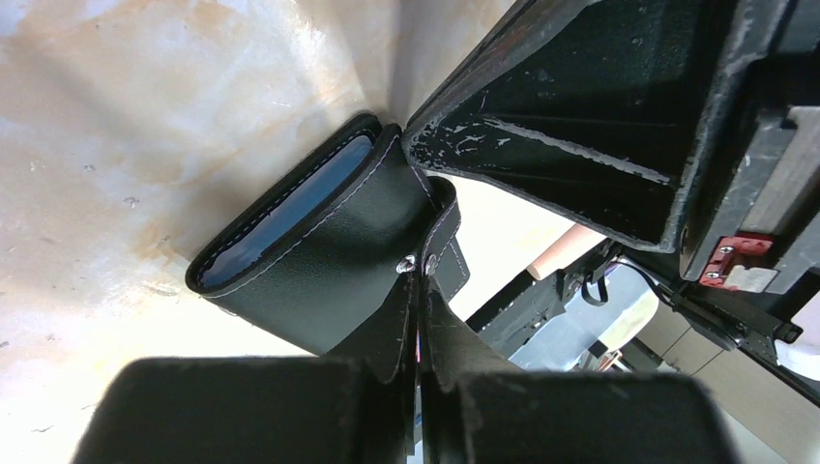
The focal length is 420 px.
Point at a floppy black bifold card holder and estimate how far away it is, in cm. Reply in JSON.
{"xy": [297, 265], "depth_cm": 12.8}
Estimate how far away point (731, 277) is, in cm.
8.3
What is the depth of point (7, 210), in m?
0.085
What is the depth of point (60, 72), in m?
0.077
